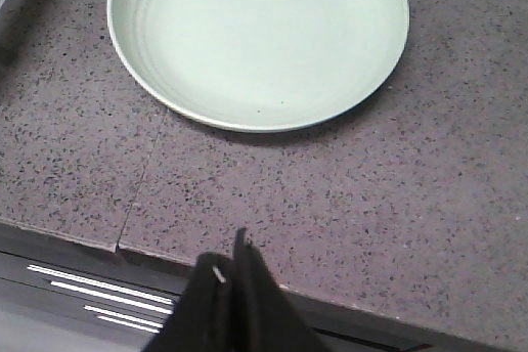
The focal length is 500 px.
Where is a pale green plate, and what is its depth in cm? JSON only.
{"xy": [259, 26], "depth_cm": 35.8}
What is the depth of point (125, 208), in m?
0.30
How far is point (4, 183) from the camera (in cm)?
30.7
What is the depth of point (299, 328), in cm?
8.0
